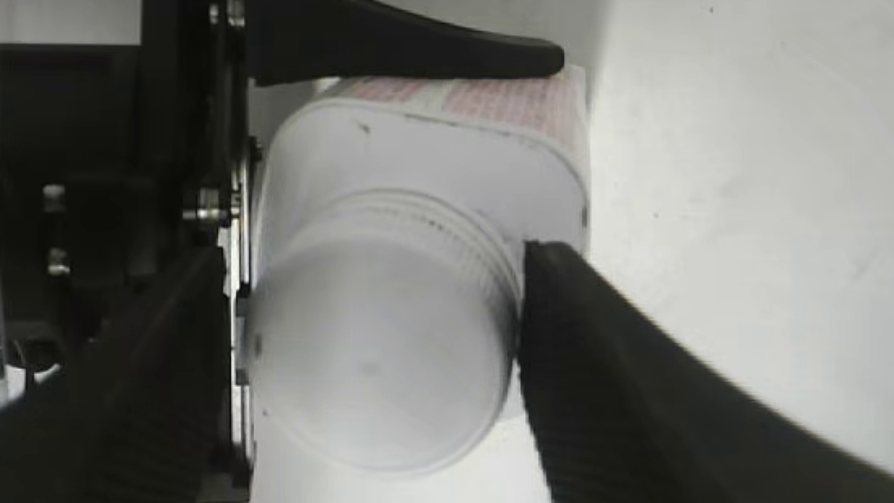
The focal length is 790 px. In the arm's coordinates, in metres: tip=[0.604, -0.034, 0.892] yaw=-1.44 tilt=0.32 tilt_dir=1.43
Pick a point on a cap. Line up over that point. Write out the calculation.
Cap: at (380, 351)
Spot straight below the gripper: (372, 307)
Error right in the picture ≈ 0.004 m
Error up in the picture ≈ -0.002 m
Picture right, in the arm's axes = (cos(yaw), sin(yaw)) = (cos(-1.44), sin(-1.44)) = (0.130, -0.991)
Picture up, in the arm's axes = (-sin(yaw), cos(yaw)) = (0.991, 0.130)
Move = error right × picture right + error up × picture up = 0.004 × (0.130, -0.991) + (-0.002) × (0.991, 0.130) = (-0.001, -0.004) m
New position = tip + move = (0.604, -0.034) + (-0.001, -0.004) = (0.603, -0.038) m
Length of the move = √((-0.001)² + (-0.004)²) = 0.004 m
Already lined up (within 0.02 m)? 0.004 < 0.02, so yes
